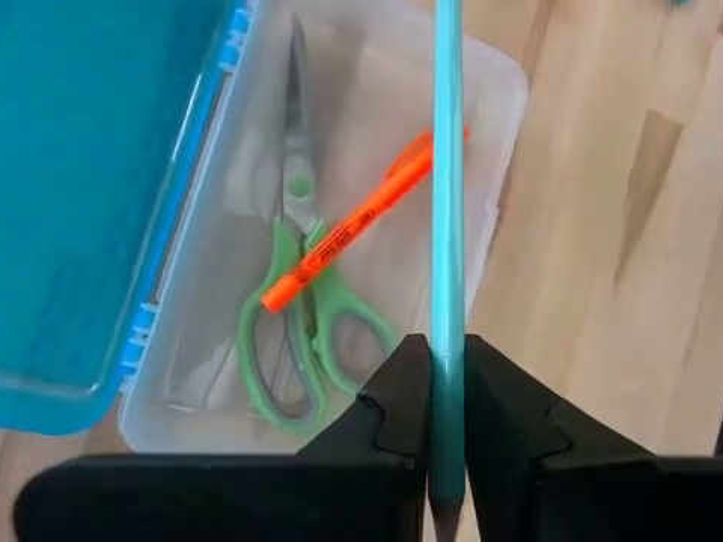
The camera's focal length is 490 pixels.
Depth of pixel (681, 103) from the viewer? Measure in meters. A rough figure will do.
0.31 m
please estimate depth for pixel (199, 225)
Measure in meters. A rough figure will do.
0.24 m
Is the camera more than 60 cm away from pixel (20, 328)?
no
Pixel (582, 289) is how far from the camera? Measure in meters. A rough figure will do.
0.29 m
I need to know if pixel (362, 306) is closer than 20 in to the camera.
yes
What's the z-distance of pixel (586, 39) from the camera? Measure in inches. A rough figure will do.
11 in
